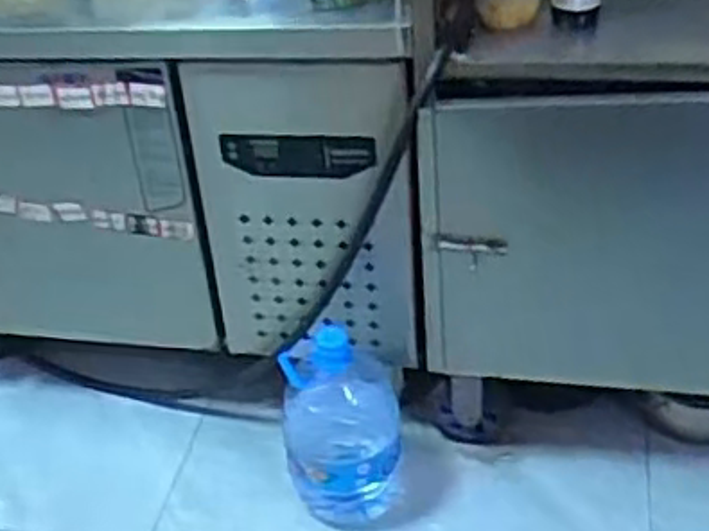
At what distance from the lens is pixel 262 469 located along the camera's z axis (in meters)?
1.813

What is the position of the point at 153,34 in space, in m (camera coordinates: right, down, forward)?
(-0.289, -0.332, 1.475)

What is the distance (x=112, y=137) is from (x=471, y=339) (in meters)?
0.647

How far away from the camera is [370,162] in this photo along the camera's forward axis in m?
1.550

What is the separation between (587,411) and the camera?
181.9 cm

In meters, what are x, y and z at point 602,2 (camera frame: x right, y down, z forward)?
(0.338, -0.360, 1.461)

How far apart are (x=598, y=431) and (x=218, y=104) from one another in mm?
847

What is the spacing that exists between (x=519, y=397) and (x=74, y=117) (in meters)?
0.906

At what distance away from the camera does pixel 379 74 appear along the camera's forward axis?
4.722 feet

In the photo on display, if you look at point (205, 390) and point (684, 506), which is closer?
point (684, 506)

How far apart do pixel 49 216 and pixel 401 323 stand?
2.035ft

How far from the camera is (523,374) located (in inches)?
66.22

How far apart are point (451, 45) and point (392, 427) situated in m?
0.612

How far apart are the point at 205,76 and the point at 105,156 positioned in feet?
0.826

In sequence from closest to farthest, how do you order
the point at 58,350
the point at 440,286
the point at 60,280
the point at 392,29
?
1. the point at 392,29
2. the point at 440,286
3. the point at 60,280
4. the point at 58,350

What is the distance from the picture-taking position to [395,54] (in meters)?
1.420

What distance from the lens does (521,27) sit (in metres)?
1.451

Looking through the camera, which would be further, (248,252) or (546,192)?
(248,252)

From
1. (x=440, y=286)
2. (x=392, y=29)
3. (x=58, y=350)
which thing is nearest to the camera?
(x=392, y=29)

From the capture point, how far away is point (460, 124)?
1.389 m

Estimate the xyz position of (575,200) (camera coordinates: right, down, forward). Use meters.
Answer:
(0.300, -0.090, 1.452)

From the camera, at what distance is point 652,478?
170.4 cm

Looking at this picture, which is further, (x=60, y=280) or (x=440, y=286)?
(x=60, y=280)
